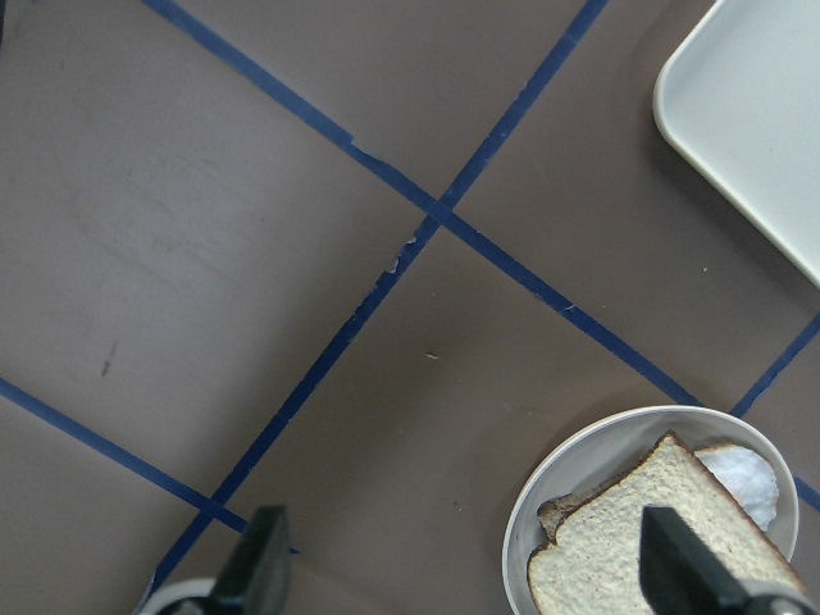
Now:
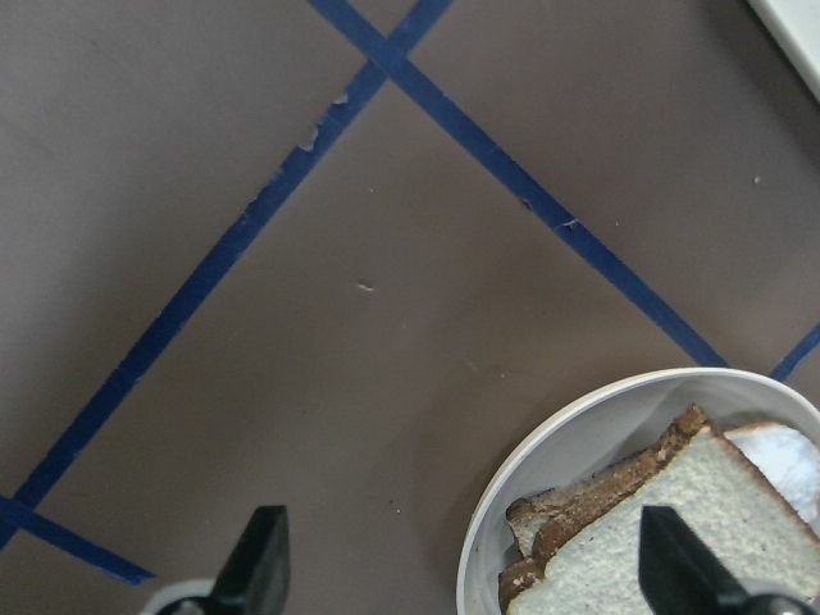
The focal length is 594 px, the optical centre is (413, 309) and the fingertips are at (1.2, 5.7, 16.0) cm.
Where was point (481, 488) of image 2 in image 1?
[518, 492]
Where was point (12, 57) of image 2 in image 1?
[216, 232]
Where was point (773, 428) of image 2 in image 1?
[731, 448]
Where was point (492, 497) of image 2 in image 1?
[525, 496]
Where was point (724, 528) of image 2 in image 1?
[693, 524]
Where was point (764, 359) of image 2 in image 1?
[727, 397]
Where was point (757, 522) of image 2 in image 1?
[720, 522]
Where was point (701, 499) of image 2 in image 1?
[672, 495]
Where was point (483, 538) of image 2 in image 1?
[521, 529]
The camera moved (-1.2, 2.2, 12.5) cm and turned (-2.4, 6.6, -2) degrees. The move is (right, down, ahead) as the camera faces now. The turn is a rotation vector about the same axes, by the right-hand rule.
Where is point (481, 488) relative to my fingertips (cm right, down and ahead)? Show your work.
Same point in image 1: (518, 492)
Lens distortion: small
Corrected for the turn = (518, 492) rotated by (2.4, -6.6, 2) degrees = (442, 465)
Parallax in x = 442 − 481 = -39 px
Pixels from centre = 442 − 413 = 29 px
Depth = (focal length × move right − pixels from centre × move ahead) ÷ parallax = (594 × (-1.2) − 29 × 12.5) ÷ (-39) = (-712.8 − 362.5) ÷ (-39) = -1075.3 ÷ (-39) = 27.6 cm
Right of the camera = (x − centre x) × depth ÷ focal length = (481 − 413) × 27.6 ÷ 594 = 3.2 cm
Down from the camera = (y − centre y) × depth ÷ focal length = (488 − 309) × 27.6 ÷ 594 = 8.3 cm
From the fingertips = (right, down, depth) − fingertips = (3.2, 8.3, 27.6) − (1.2, 5.7, 16.0) = (2.0, 2.6, 11.6) cm
Is that point where the fingertips would close? no
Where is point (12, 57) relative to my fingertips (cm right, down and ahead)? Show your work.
Same point in image 1: (216, 232)
Lens distortion: small
Corrected for the turn = (216, 232) rotated by (2.4, -6.6, 2) degrees = (138, 194)
Parallax in y = 194 − 57 = 137 px
Pixels from centre = 194 − 309 = -115 px
Depth = (focal length × move down − pixels from centre × move ahead) ÷ parallax = (594 × 2.2 − (-115) × 12.5) ÷ 137 = (1306.8 − (-1437.5)) ÷ 137 = 2744.3 ÷ 137 = 20.0 cm
Right of the camera = (x − centre x) × depth ÷ focal length = (12 − 413) × 20.0 ÷ 594 = -13.5 cm
Down from the camera = (y − centre y) × depth ÷ focal length = (57 − 309) × 20.0 ÷ 594 = -8.5 cm
From the fingertips = (right, down, depth) − fingertips = (-13.5, -8.5, 20.0) − (1.2, 5.7, 16.0) = (-14.7, -14.2, 4.0) cm
Is that point where the fingertips would close? no
